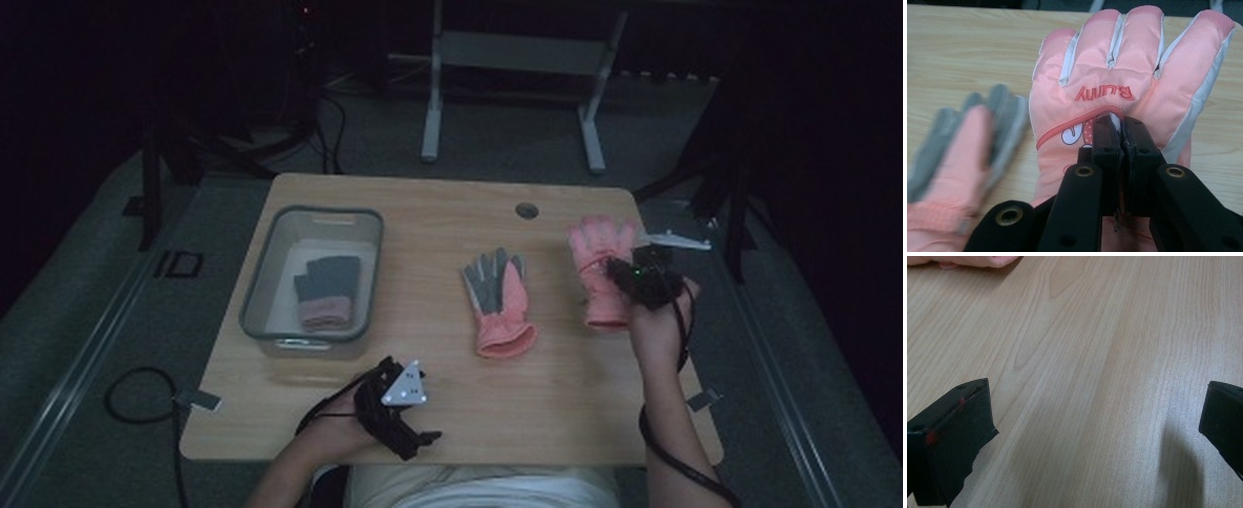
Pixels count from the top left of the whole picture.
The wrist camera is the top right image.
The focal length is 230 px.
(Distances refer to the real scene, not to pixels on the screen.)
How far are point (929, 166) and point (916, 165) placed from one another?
0.013m

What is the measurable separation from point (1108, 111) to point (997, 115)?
177 mm

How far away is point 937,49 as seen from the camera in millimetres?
402

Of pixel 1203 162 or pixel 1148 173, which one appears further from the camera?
pixel 1203 162

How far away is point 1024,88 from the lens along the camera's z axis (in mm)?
323

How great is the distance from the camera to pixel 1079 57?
151 millimetres

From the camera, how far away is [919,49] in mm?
408

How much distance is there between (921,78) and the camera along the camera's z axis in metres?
0.363

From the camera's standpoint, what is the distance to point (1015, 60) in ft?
1.184

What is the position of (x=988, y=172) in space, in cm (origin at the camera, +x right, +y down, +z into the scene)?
(-8.2, 4.5, 22.4)

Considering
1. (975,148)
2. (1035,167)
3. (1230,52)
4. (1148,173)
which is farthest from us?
(1230,52)

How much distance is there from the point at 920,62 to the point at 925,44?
0.048 metres

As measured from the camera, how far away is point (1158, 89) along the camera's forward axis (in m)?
0.120

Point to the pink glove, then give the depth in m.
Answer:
[1134,73], 0.126 m

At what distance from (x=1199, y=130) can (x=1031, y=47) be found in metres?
0.278

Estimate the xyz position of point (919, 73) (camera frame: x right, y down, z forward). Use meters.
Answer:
(-0.239, -0.080, 0.369)

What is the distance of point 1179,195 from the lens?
5.8 cm

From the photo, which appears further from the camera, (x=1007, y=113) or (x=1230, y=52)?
(x=1230, y=52)
